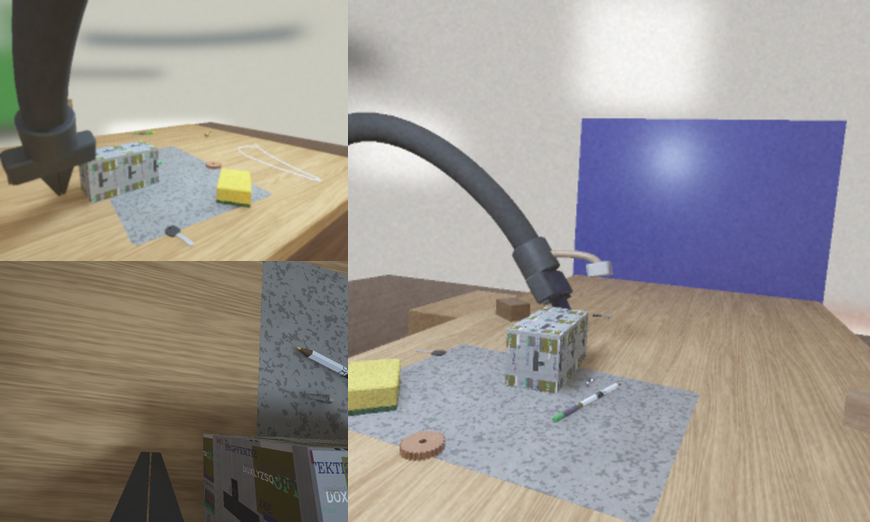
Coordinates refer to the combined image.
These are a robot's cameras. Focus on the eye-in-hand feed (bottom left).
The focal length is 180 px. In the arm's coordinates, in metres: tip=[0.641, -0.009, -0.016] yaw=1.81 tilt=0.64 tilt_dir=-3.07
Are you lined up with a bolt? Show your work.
Bolt: pixel (320, 398)
Spot straight below the gripper: (149, 454)
Offset right in the image ≈ 0.142 m
Offset up in the image ≈ 0.047 m
Image right, in the arm's axes = (cos(yaw), sin(yaw)) = (cos(1.81), sin(1.81)) = (-0.237, 0.972)
Image up, in the arm's axes = (-sin(yaw), cos(yaw)) = (-0.972, -0.237)
Move = offset right * image right + offset up * image up = 0.142 * (-0.237, 0.972) + 0.047 * (-0.972, -0.237) = (-0.079, 0.127) m
Goal = tip + move = (0.641, -0.009) + (-0.079, 0.127) = (0.562, 0.118) m
Distance to move = sqrt((-0.079)^2 + 0.127^2) = 0.150 m
Lined up (within 0.02 m)? 0.150 >= 0.02, so no
